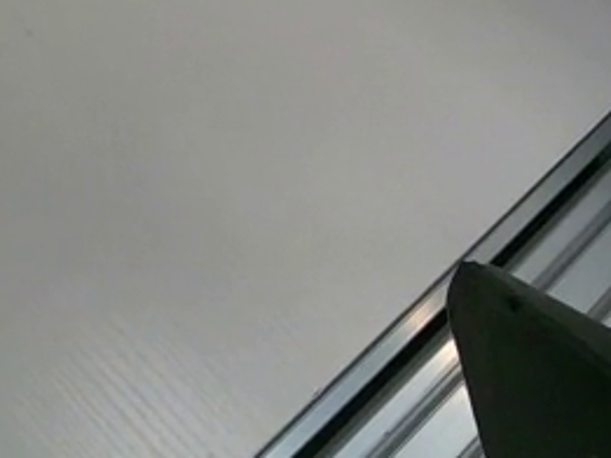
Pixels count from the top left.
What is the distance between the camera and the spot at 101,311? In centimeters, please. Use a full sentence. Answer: The distance between the lens and the spot at 101,311 is 39.3 cm.
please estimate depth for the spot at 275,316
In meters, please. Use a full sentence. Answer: From where the picture was taken, the spot at 275,316 is about 0.420 m away.
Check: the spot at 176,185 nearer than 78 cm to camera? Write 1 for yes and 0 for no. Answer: 1
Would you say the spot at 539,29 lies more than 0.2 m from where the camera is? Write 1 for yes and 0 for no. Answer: 1
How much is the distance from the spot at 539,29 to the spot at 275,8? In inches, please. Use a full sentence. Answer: The distance of the spot at 539,29 from the spot at 275,8 is about 6.2 in.
